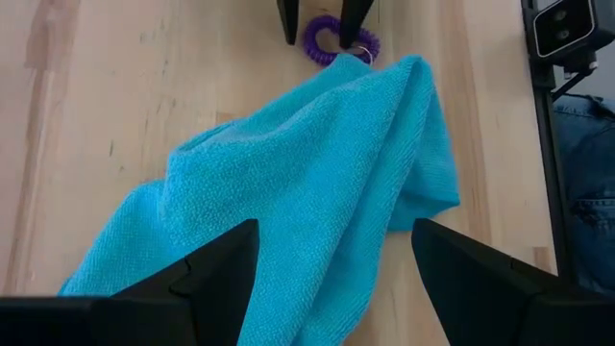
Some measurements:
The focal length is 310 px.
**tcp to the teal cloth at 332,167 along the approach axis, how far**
6.4 centimetres

